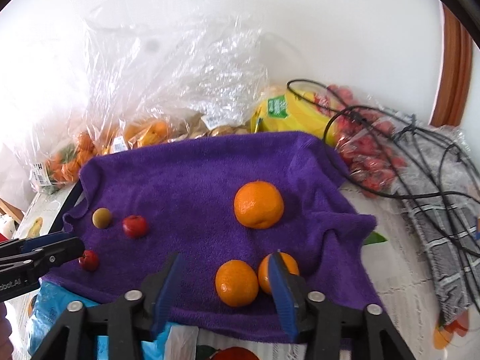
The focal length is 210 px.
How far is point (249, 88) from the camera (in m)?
0.236
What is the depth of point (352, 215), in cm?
13.6
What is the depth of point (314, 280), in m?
0.133
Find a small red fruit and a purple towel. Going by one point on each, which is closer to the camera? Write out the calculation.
Small red fruit: pixel (134, 225), depth ≈ 19.9 cm
Purple towel: pixel (182, 186), depth ≈ 24.9 cm
Comparison: 19.9 < 24.9
Closer to the camera: small red fruit
